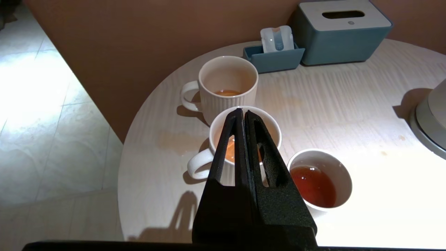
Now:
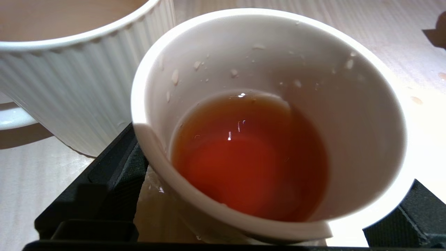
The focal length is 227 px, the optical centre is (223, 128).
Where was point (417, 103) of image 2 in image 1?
[384, 156]
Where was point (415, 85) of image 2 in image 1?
[384, 145]
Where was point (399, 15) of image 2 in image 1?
[379, 94]
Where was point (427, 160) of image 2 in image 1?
[386, 189]
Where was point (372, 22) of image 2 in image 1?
[361, 101]
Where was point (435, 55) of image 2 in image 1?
[397, 124]
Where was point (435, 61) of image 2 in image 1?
[397, 129]
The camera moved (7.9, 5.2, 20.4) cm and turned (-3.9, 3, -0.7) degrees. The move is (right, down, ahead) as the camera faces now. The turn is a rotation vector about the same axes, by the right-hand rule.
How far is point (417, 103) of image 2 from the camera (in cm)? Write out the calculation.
In image 1: (384, 156)
Lens distortion: small
With the camera's turn undone = (384, 156) rotated by (3.9, -3, 0.7) degrees = (366, 142)
Shift in x = 366 - 417 = -51 px
Pixels from centre = 366 - 223 = 143 px
Depth = (focal length * move right - pixels from centre * move ahead) / shift = (227 * 7.9 - 143 * 20.4) / (-51) = (1793.3 - 2917.2) / (-51) = -1123.9 / (-51) = 22.0 cm
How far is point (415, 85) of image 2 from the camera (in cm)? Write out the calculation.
In image 1: (384, 145)
Lens distortion: small
With the camera's turn undone = (384, 145) rotated by (3.9, -3, 0.7) degrees = (366, 131)
Shift in x = 366 - 415 = -49 px
Pixels from centre = 366 - 223 = 143 px
Depth = (focal length * move right - pixels from centre * move ahead) / shift = (227 * 7.9 - 143 * 20.4) / (-49) = (1793.3 - 2917.2) / (-49) = -1123.9 / (-49) = 22.9 cm
